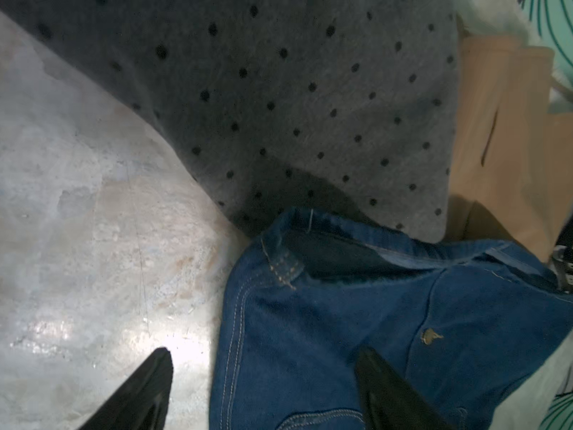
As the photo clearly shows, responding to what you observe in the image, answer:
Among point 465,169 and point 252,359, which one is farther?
point 465,169

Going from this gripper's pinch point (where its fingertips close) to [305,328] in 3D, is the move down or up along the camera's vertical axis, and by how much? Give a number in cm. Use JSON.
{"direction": "down", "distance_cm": 3.6}

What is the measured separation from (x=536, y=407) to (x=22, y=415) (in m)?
0.758

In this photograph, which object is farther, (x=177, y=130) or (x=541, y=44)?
(x=541, y=44)

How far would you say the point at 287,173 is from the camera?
0.146 metres

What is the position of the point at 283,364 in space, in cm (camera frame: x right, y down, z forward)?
(-0.4, 11.9, 20.4)

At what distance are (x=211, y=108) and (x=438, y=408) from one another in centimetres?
40.4

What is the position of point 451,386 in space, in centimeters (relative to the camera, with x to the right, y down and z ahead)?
(19.9, 19.6, 31.2)

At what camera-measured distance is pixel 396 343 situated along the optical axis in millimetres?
261

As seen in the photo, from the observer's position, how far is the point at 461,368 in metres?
0.309

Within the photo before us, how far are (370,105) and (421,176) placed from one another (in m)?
0.054

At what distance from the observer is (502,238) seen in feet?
0.774

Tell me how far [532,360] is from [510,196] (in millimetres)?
218

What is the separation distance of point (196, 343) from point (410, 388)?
15.8 cm

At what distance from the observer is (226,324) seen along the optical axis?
17.6cm

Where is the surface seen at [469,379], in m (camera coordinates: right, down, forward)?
(0.222, 0.188, 0.315)

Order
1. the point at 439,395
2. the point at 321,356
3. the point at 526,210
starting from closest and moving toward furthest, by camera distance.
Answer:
the point at 321,356, the point at 526,210, the point at 439,395

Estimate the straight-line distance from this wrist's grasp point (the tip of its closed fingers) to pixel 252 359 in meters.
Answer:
0.115

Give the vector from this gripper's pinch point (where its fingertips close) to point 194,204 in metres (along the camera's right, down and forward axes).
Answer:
(-0.055, -0.058, 0.065)

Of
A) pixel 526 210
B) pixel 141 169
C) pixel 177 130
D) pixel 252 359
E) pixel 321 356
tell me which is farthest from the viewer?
pixel 526 210

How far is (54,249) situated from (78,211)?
26 millimetres

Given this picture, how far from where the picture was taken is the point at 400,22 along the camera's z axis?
132 mm

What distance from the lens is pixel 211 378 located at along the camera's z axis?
0.194 meters

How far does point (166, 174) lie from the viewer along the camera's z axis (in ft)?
0.488

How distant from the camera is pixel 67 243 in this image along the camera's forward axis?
133 millimetres

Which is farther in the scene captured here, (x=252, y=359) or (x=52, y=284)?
(x=252, y=359)

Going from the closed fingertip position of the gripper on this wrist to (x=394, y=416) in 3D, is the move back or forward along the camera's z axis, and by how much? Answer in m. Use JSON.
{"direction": "back", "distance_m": 0.022}
